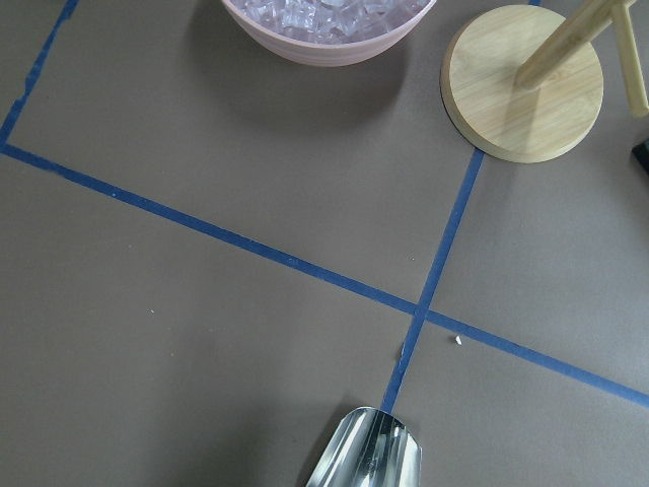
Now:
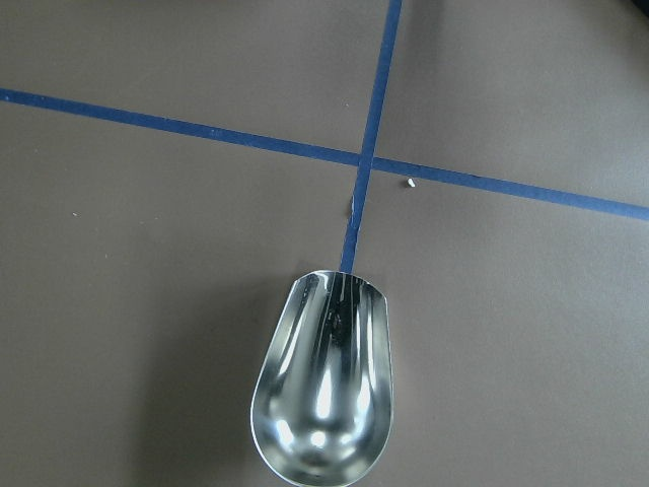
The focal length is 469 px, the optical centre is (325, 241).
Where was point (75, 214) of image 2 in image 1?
[152, 311]
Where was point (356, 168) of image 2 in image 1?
[411, 317]
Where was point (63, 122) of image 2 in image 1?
[159, 225]
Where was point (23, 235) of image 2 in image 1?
[101, 322]
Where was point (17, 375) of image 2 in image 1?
[67, 452]
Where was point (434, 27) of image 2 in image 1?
[500, 205]
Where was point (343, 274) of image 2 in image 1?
[383, 413]
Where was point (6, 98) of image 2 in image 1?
[113, 195]
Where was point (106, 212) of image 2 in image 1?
[181, 315]
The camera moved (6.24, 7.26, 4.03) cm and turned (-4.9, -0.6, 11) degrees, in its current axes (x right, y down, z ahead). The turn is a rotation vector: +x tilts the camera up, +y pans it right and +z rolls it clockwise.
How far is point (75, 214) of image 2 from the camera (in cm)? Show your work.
In image 1: (152, 311)
Lens distortion: small
Corrected for the turn = (152, 311) rotated by (4.9, 0.6, -11) degrees = (172, 301)
Disparity in x = 172 - 75 = 97 px
Pixels from centre = 172 - 325 = -153 px
Depth = (focal length × move right - pixels from centre × move ahead) / disparity = (469 × 6.24 - (-153) × 4.03) / 97 = (2926.56 - (-616.59)) / 97 = 3543.15 / 97 = 36.5 cm
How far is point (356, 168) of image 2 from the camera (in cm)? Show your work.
In image 1: (411, 317)
Lens distortion: small
Corrected for the turn = (411, 317) rotated by (4.9, 0.6, -11) degrees = (424, 259)
Disparity in y = 259 - 168 = 91 px
Pixels from centre = 259 - 241 = 18 px
Depth = (focal length × move down - pixels from centre × move ahead) / disparity = (469 × 7.26 - 18 × 4.03) / 91 = (3404.94 - 72.54) / 91 = 3332.4 / 91 = 36.6 cm
